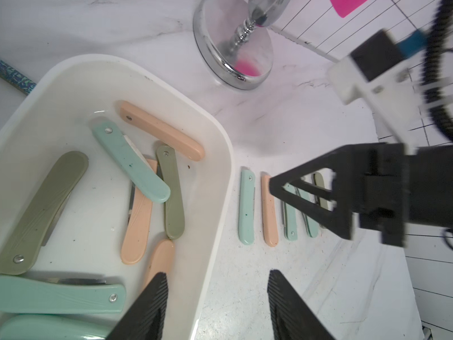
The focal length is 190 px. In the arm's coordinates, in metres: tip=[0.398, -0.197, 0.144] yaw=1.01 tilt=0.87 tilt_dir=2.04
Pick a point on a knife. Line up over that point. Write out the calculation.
Knife: pixel (17, 257)
Going straight down, the gripper lands at: (149, 249)
Offset right in the image ~ -0.098 m
Offset up in the image ~ 0.002 m
Image right, in the arm's axes = (cos(yaw), sin(yaw)) = (cos(1.01), sin(1.01)) = (0.532, 0.847)
Image up, in the arm's axes = (-sin(yaw), cos(yaw)) = (-0.847, 0.532)
Move = offset right * image right + offset up * image up = -0.098 * (0.532, 0.847) + 0.002 * (-0.847, 0.532) = (-0.054, -0.082) m
Goal = tip + move = (0.398, -0.197) + (-0.054, -0.082) = (0.344, -0.279) m
Distance to move = sqrt((-0.054)**2 + (-0.082)**2) = 0.098 m
Lined up to begin with (within 0.02 m)? 0.098 >= 0.02, so no
